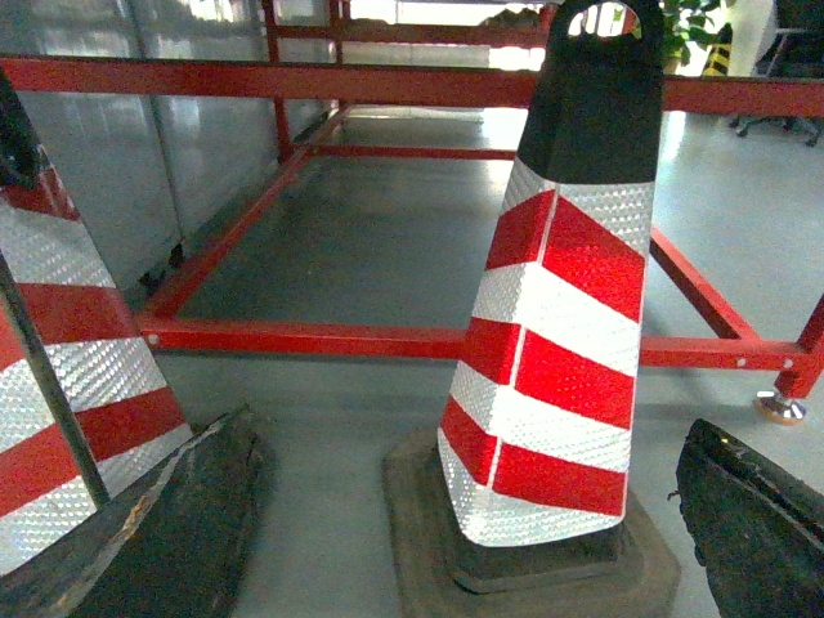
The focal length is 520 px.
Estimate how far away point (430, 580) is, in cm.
64.7
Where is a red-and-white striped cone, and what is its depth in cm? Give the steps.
Pixel: (533, 437)
Endpoints: (486, 265), (643, 279)
Apparent span = sqrt((643 - 486)**2 + (279 - 265)**2) = 158 px
Actual span ~ 15.5 cm
Distance from the camera = focal length * actual span / apparent span = 520 * 15.5 / 158 = 51.0 cm
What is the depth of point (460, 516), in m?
0.625
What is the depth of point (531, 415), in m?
0.535
